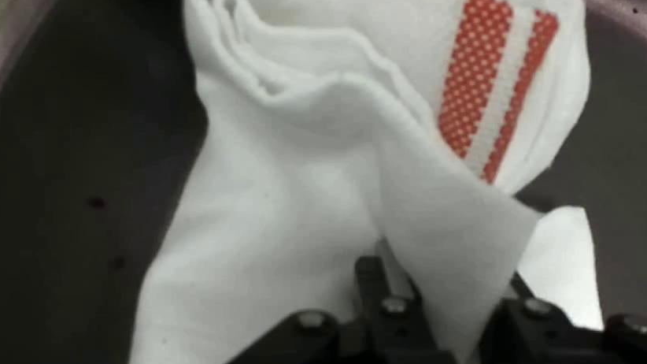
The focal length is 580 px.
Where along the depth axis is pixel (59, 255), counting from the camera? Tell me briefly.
Approximately 15.8 cm.
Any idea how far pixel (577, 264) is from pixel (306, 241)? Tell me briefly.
They're about 8.6 cm apart.
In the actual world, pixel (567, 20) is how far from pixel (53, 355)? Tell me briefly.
They're about 16.8 cm apart.
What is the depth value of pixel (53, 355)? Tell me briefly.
About 16.0 cm from the camera.
